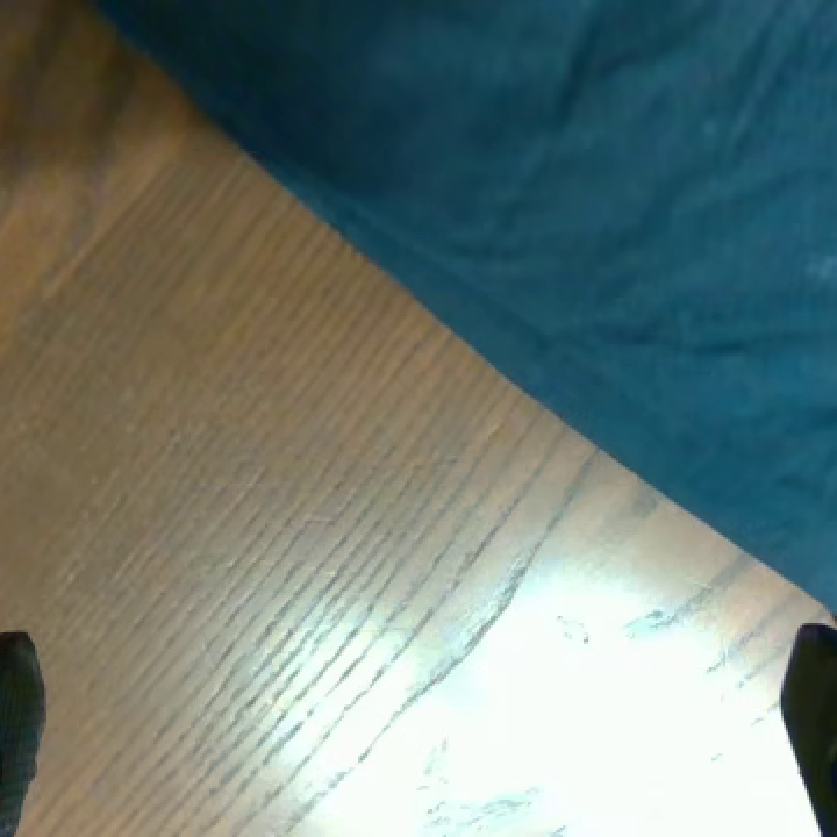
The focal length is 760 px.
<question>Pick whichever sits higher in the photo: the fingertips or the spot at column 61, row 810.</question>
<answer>The fingertips.</answer>
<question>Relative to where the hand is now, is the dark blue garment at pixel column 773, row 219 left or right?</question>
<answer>Right.</answer>
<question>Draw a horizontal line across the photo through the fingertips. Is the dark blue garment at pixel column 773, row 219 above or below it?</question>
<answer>Above.</answer>
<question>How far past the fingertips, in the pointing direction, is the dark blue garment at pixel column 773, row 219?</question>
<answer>0.143 m.</answer>
